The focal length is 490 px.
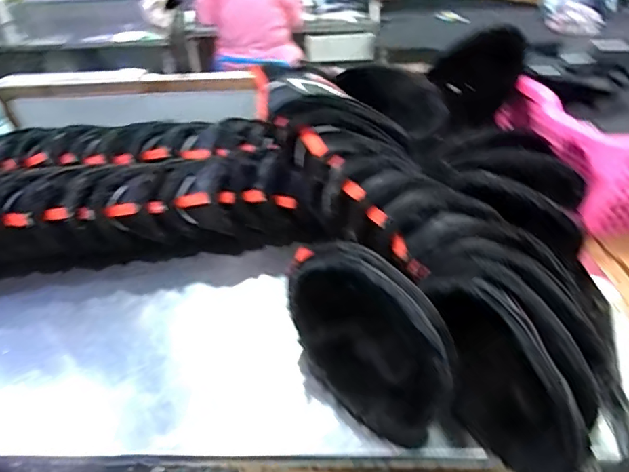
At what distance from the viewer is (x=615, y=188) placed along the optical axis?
0.656 metres

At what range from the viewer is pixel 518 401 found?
0.473 meters

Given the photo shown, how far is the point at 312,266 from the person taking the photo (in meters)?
0.553

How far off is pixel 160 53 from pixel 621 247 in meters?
2.241

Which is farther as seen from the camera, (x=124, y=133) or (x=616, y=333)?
(x=124, y=133)

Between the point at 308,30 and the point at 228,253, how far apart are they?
197.5 centimetres

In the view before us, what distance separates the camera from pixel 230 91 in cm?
96.5

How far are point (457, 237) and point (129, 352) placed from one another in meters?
0.413

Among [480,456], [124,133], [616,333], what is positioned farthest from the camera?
[124,133]

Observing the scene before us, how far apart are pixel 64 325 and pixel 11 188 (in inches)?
9.34

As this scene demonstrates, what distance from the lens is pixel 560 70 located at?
2.440 feet

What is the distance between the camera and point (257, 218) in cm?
76.2

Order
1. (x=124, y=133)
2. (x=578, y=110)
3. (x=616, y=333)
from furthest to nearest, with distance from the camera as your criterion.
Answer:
1. (x=124, y=133)
2. (x=578, y=110)
3. (x=616, y=333)

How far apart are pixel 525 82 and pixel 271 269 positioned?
1.515 feet

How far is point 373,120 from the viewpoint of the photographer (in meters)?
0.648

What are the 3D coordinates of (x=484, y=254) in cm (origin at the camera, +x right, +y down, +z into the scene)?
(17.6, 1.9, 50.6)

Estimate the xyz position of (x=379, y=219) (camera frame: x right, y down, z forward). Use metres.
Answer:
(0.078, -0.020, 0.591)

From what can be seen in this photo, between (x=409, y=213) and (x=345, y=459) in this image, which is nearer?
(x=345, y=459)

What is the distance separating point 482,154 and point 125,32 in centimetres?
227.6

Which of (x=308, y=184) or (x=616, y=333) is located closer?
(x=616, y=333)

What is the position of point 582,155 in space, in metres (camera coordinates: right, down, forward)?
(0.357, -0.107, 0.653)

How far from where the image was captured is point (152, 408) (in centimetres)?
53.1

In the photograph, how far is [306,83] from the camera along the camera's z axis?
66.9 centimetres
